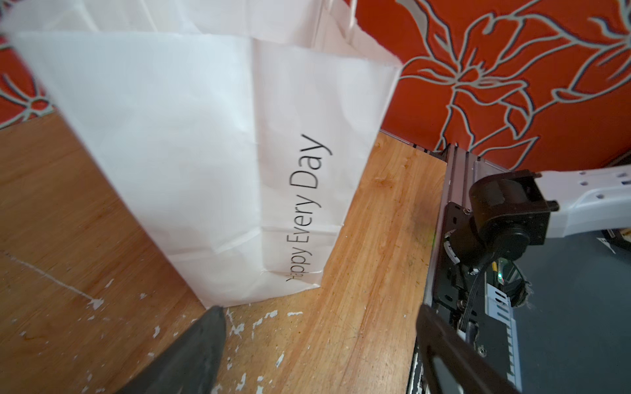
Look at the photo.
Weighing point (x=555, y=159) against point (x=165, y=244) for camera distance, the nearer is point (x=165, y=244).
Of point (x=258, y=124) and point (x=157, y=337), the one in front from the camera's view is point (x=258, y=124).
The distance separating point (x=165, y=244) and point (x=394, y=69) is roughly 17.9 cm.
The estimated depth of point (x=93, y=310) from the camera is 24.3 cm.
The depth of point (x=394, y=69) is 10.7 cm.
